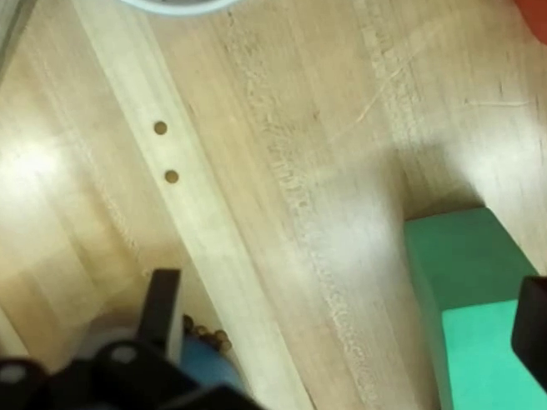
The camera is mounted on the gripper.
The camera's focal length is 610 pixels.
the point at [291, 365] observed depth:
31 centimetres
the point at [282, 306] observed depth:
30 centimetres
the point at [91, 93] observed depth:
26 centimetres
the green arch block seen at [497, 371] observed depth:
22 centimetres
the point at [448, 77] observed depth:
25 centimetres
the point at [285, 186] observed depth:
27 centimetres
